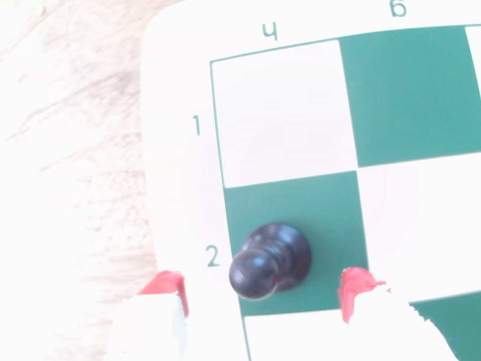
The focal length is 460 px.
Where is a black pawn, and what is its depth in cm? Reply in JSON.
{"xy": [270, 267], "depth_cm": 9.8}
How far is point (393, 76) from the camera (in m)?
0.118
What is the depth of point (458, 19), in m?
0.114
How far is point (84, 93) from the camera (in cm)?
13.5
